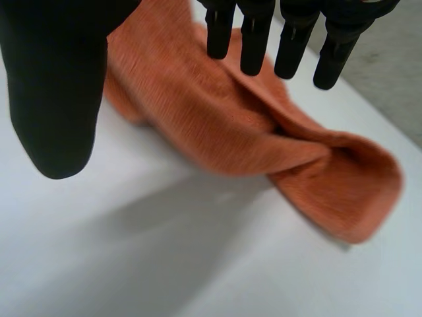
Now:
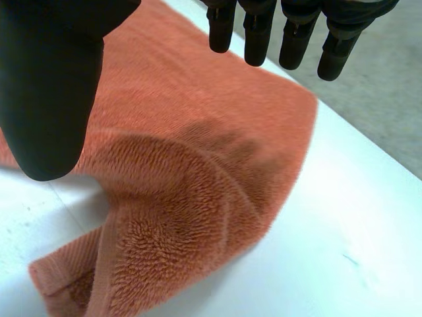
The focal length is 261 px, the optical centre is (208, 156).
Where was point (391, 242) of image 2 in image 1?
[405, 221]
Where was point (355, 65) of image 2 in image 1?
[399, 66]
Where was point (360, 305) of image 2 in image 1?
[367, 254]
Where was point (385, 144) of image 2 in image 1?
[421, 142]
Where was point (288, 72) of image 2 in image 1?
hidden
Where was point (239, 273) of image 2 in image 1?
[287, 220]
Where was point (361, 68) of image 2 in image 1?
[405, 70]
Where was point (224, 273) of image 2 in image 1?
[278, 218]
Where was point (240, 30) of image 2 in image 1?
hidden
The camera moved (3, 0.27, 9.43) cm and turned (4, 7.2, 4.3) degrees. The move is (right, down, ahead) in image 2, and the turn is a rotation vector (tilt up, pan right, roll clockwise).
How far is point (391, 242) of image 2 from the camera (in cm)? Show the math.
In image 1: (405, 221)
Lens distortion: small
With the camera's turn undone = (405, 221) rotated by (-4, -7.2, -4.3) degrees = (365, 222)
Parallax in x = 365 - 391 = -26 px
Pixels from centre = 365 - 208 = 157 px
Depth = (focal length · move right - pixels from centre · move ahead) / parallax = (261 · 3 - 157 · 9.43) / (-26) = (783 - 1480.51) / (-26) = -697.51 / (-26) = 26.8 cm
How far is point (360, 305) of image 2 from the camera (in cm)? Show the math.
In image 1: (367, 254)
Lens distortion: small
With the camera's turn undone = (367, 254) rotated by (-4, -7.2, -4.3) degrees = (336, 257)
Parallax in y = 257 - 305 = -48 px
Pixels from centre = 257 - 156 = 101 px
Depth = (focal length · move down - pixels from centre · move ahead) / parallax = (261 · 0.27 - 101 · 9.43) / (-48) = (70.47 - 952.43) / (-48) = -881.96 / (-48) = 18.4 cm
